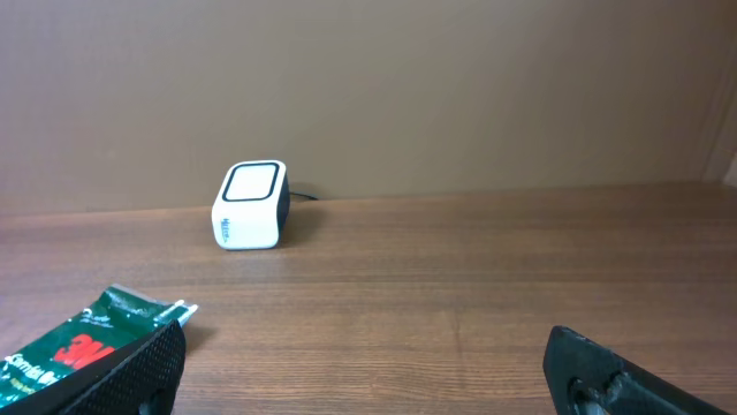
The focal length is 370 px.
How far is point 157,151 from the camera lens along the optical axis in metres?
0.625

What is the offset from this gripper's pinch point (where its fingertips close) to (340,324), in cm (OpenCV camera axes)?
(-2.4, 8.2, 27.3)

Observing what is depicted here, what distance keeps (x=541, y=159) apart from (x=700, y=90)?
0.781 feet

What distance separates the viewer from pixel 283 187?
54.1 centimetres

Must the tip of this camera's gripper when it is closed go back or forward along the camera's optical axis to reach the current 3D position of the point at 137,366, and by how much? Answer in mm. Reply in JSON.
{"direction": "back", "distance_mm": 19}

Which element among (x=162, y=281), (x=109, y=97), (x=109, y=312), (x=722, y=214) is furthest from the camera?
(x=109, y=97)

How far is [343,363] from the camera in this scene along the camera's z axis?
32.3 cm

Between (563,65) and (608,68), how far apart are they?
0.218 ft

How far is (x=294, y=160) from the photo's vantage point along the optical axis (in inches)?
24.59

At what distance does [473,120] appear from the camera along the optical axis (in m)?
0.583

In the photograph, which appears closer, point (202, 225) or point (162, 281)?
point (162, 281)

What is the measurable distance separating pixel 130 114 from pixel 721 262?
827 millimetres

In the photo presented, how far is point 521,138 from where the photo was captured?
0.593 m

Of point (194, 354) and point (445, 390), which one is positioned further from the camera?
point (194, 354)

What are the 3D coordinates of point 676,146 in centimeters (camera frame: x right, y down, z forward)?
(49.6, -9.4, 58.9)

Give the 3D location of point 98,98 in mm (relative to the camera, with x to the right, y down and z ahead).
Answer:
(-424, -171, 588)

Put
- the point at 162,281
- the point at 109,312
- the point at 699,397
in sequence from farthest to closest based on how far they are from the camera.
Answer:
1. the point at 162,281
2. the point at 109,312
3. the point at 699,397

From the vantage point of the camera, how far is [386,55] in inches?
21.51

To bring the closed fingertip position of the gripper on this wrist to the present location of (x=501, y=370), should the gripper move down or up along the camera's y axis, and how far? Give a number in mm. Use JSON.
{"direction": "down", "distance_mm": 100}

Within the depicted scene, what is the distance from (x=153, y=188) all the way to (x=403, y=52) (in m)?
0.483

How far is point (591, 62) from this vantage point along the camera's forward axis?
0.539m

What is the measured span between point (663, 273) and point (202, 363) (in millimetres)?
482

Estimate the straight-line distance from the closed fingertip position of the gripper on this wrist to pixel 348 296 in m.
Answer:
0.319

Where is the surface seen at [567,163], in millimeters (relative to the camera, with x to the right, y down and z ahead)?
(330, -70, 608)

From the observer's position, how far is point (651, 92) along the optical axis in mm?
554

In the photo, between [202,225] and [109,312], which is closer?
[109,312]

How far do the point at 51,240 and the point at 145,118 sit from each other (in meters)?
0.243
